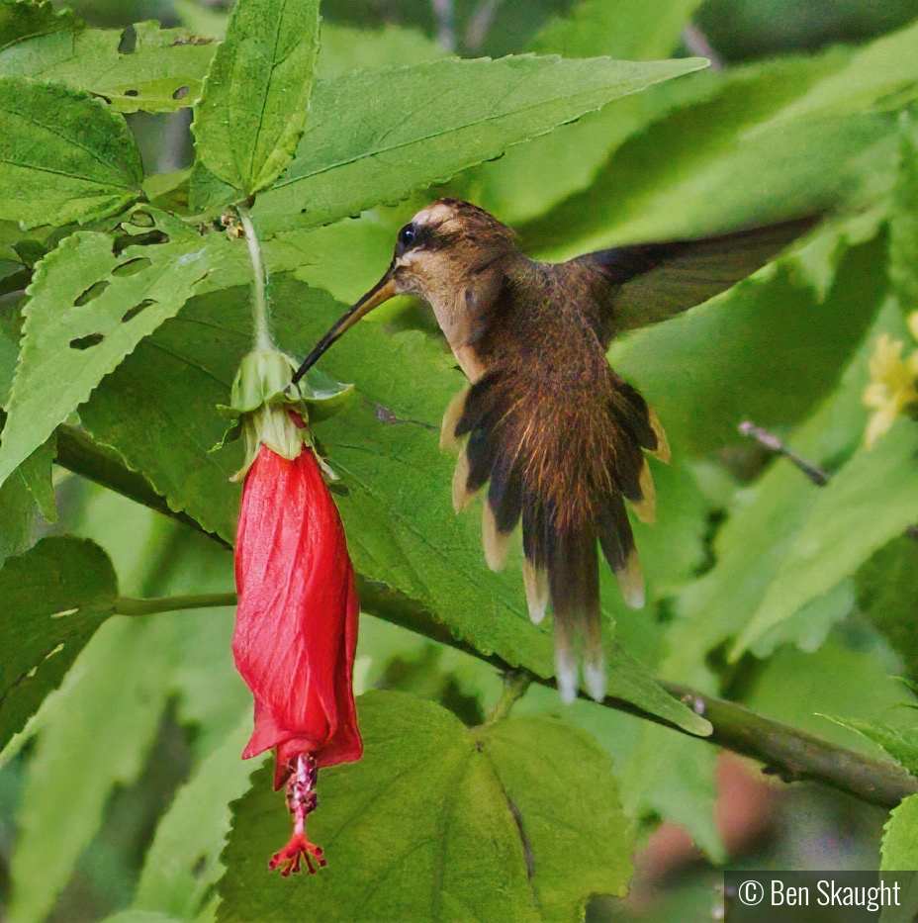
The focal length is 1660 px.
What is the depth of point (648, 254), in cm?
27.9
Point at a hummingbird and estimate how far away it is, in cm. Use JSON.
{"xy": [554, 396], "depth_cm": 27.5}
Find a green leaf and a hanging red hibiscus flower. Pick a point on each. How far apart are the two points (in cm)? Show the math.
Green leaf: at (357, 453), depth ≈ 28.4 cm
Hanging red hibiscus flower: at (292, 590), depth ≈ 24.3 cm
Difference across the image ≈ 2.1 cm
Depth difference = 28.4 − 24.3 = 4.1 cm
Straight-line distance = √(difference across the image² + depth difference²) = √(2.1² + 4.1²) = 4.6 cm
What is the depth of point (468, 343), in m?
0.273
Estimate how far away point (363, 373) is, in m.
0.287
